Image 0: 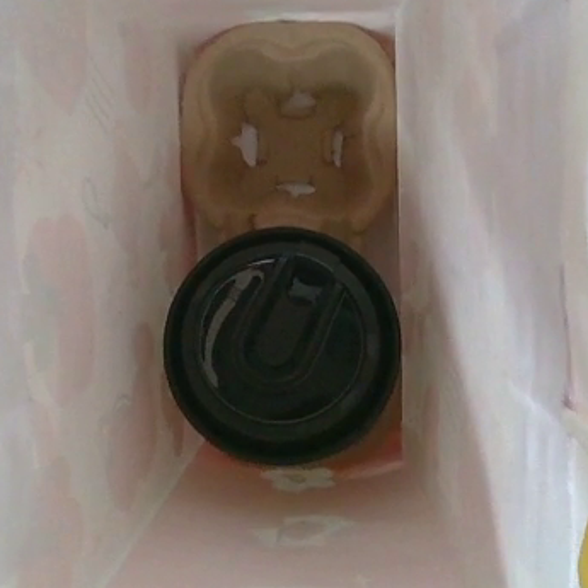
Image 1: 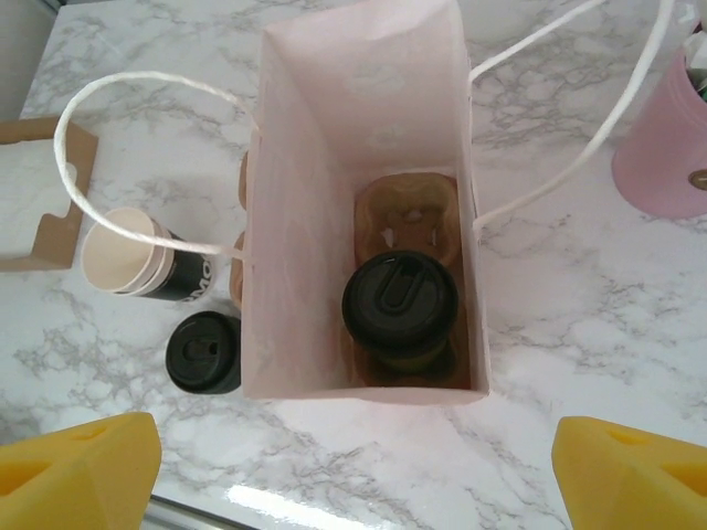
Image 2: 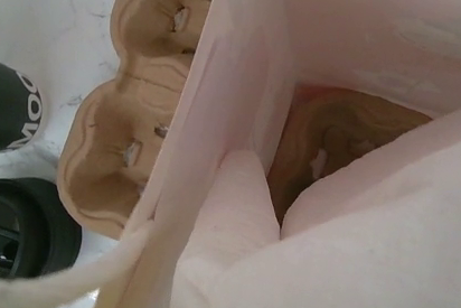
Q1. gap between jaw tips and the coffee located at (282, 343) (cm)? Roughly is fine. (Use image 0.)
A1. 15 cm

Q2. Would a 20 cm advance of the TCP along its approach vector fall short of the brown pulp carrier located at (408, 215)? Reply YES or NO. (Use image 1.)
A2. YES

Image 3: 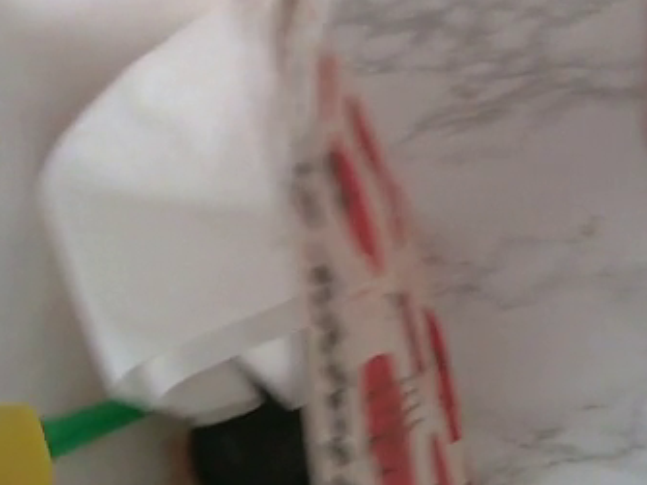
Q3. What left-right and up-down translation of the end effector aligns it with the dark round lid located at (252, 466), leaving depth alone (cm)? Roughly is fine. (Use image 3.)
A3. 6 cm to the left, then 16 cm down

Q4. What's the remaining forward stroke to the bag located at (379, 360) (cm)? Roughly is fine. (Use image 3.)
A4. 13 cm

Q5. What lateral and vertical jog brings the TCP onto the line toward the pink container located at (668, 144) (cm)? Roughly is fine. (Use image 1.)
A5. 24 cm to the right, then 2 cm up

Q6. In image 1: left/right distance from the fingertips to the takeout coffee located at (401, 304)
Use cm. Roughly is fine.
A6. 3 cm to the right

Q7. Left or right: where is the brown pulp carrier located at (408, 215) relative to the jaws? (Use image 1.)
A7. right

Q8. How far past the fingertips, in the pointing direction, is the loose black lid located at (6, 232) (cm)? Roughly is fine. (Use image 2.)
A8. 17 cm

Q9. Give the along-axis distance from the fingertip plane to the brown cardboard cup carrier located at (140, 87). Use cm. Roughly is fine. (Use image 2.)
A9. 21 cm

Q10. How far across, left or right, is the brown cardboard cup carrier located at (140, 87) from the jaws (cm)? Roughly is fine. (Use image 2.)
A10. 9 cm to the left

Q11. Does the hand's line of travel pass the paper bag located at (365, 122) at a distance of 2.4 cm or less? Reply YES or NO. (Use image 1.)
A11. NO

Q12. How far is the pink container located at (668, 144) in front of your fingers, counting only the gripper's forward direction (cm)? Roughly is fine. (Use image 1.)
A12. 27 cm

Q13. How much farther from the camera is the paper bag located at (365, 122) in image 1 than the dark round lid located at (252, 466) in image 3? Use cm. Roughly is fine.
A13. 5 cm

